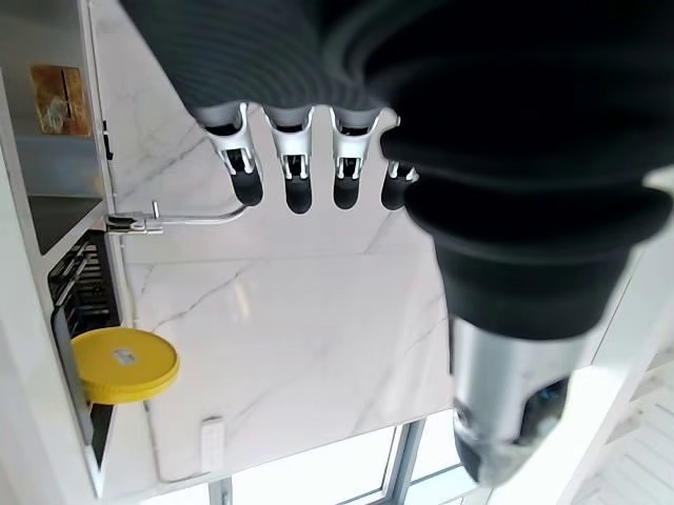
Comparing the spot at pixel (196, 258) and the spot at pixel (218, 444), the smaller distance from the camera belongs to the spot at pixel (196, 258).
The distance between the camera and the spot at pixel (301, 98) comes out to 7.8 centimeters.
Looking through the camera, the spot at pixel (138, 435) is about 97.8 centimeters away.
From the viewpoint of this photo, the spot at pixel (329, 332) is 116.3 centimeters away.
